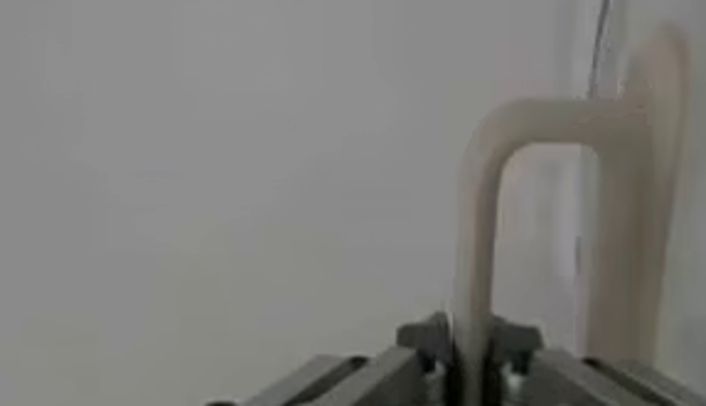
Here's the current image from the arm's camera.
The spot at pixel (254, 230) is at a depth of 19.1 inches.
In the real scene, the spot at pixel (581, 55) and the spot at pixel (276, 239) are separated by 8.2 inches, point to point.
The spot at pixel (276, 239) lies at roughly 19.2 inches from the camera.
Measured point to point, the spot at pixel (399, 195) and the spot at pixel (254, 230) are 3.4 inches apart.
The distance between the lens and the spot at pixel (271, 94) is 17.8 inches.
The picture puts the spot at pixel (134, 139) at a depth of 18.1 inches.
